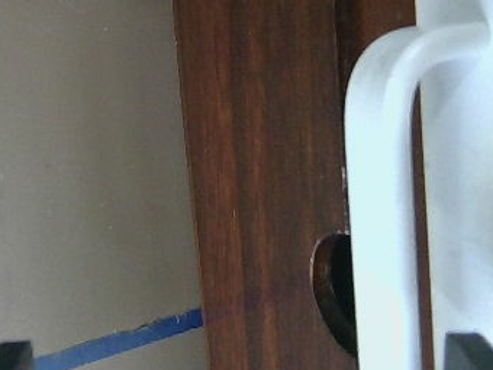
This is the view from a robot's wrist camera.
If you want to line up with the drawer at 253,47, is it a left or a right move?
Right, judging by the image.
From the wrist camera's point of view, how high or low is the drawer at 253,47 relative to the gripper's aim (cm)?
Approximately 7.2 cm up.
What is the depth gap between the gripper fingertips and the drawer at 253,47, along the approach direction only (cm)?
8.1 cm or so.
